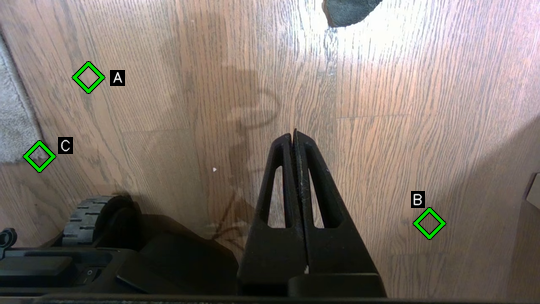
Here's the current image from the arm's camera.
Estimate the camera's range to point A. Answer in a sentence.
The camera is 44.9 cm from point A.
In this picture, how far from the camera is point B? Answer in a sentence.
I'd estimate 53.6 cm.
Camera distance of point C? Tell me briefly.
Maybe 49.7 cm.
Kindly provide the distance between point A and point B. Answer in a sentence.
My estimate is 68.1 cm.
